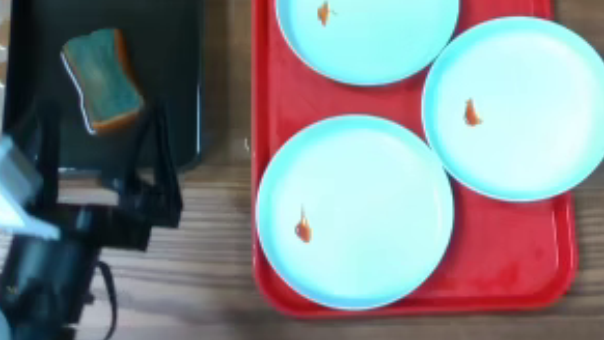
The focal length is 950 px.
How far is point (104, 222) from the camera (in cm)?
60.5
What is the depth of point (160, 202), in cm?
62.7
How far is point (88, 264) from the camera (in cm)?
62.4
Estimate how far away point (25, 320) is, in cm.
55.5
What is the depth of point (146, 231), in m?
0.64
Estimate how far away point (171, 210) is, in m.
0.63
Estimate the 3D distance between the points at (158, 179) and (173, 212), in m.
0.03
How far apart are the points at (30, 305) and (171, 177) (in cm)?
12.0
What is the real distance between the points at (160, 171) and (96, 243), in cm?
6.3
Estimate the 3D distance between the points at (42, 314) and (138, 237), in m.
0.08
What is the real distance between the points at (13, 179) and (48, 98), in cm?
6.4
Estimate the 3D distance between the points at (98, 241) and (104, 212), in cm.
2.3
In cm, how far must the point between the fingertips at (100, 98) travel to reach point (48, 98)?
4.7
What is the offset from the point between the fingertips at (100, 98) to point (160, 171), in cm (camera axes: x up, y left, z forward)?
-4.9, -4.9, -2.8
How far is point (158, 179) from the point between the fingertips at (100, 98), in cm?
7.7
